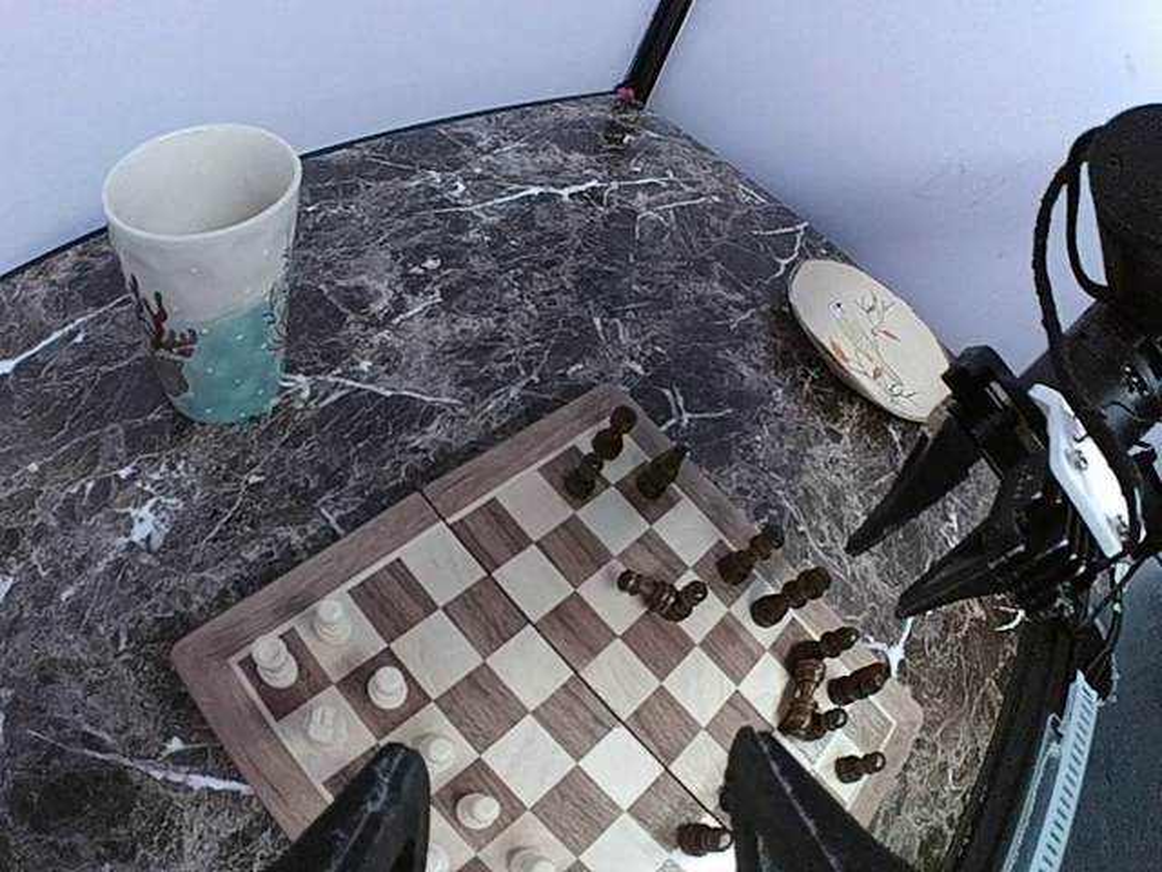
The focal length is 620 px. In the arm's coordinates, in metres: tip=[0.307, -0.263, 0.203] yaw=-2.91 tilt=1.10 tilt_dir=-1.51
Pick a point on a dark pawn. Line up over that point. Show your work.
Dark pawn: at (659, 473)
Where the gripper would land: (443, 814)
Error right in the picture: about 0.093 m
Error up in the picture: about 0.169 m
Picture right, in the arm's axes = (cos(yaw), sin(yaw)) = (cos(-2.91), sin(-2.91)) = (-0.973, -0.230)
Picture up, in the arm's axes = (-sin(yaw), cos(yaw)) = (0.230, -0.973)
Move = error right * picture right + error up * picture up = 0.093 * (-0.973, -0.230) + 0.169 * (0.230, -0.973) = (-0.052, -0.186) m
New position = tip + move = (0.307, -0.263) + (-0.052, -0.186) = (0.255, -0.449) m
Length of the move = sqrt((-0.052)^2 + (-0.186)^2) = 0.193 m
Lined up before the move (within 0.02 m)? 0.193 >= 0.02, so no
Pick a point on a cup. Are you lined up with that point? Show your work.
Cup: at (200, 204)
Where the gripper would land: (443, 814)
Error right in the picture: about -0.168 m
Error up in the picture: about 0.241 m
Picture right, in the arm's axes = (cos(yaw), sin(yaw)) = (cos(-2.91), sin(-2.91)) = (-0.973, -0.230)
Picture up, in the arm's axes = (-sin(yaw), cos(yaw)) = (0.230, -0.973)
Move = error right * picture right + error up * picture up = -0.168 * (-0.973, -0.230) + 0.241 * (0.230, -0.973) = (0.219, -0.196) m
New position = tip + move = (0.307, -0.263) + (0.219, -0.196) = (0.526, -0.459) m
Length of the move = sqrt(0.219^2 + (-0.196)^2) = 0.294 m
Lined up (within 0.02 m)? 0.294 >= 0.02, so no
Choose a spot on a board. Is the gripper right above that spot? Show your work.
Board: at (482, 580)
Where the gripper would land: (443, 814)
Error right in the picture: about 0.008 m
Error up in the picture: about 0.107 m
Picture right, in the arm's axes = (cos(yaw), sin(yaw)) = (cos(-2.91), sin(-2.91)) = (-0.973, -0.230)
Picture up, in the arm's axes = (-sin(yaw), cos(yaw)) = (0.230, -0.973)
Move = error right * picture right + error up * picture up = 0.008 * (-0.973, -0.230) + 0.107 * (0.230, -0.973) = (0.017, -0.106) m
New position = tip + move = (0.307, -0.263) + (0.017, -0.106) = (0.324, -0.369) m
Length of the move = sqrt(0.017^2 + (-0.106)^2) = 0.107 m
Lined up (within 0.02 m)? 0.107 >= 0.02, so no
